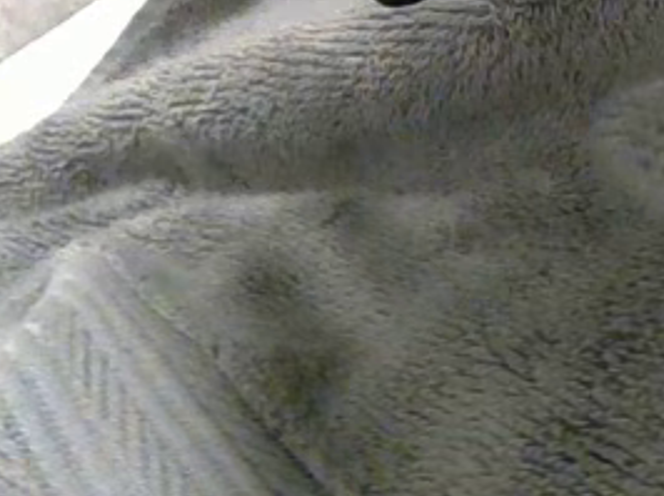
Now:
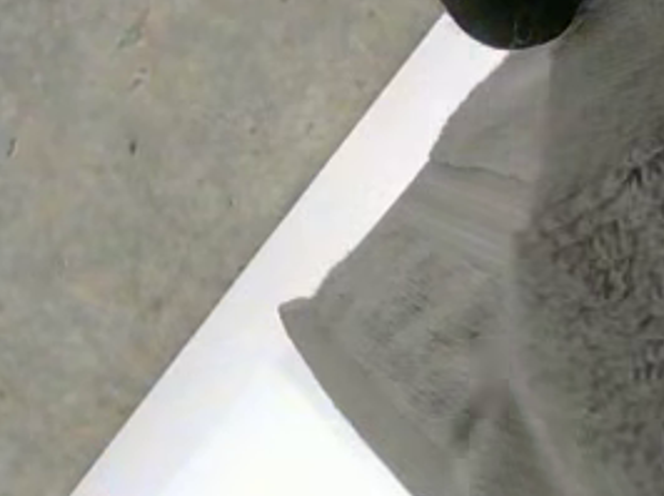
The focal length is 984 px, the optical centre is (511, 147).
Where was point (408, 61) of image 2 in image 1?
[42, 36]
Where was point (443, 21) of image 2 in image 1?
[96, 5]
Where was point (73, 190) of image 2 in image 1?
out of view
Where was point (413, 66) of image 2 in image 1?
[45, 42]
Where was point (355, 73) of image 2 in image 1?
out of view
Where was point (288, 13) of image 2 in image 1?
out of view
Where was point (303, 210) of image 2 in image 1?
out of view
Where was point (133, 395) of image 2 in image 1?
out of view
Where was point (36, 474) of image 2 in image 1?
out of view
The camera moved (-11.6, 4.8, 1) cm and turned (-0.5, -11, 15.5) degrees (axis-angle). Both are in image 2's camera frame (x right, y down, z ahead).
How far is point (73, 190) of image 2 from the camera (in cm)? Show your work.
Match in image 1: out of view, so can't triangulate
Depth ≈ 57.2 cm
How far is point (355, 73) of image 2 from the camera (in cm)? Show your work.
Match in image 1: out of view, so can't triangulate
Depth ≈ 64.8 cm
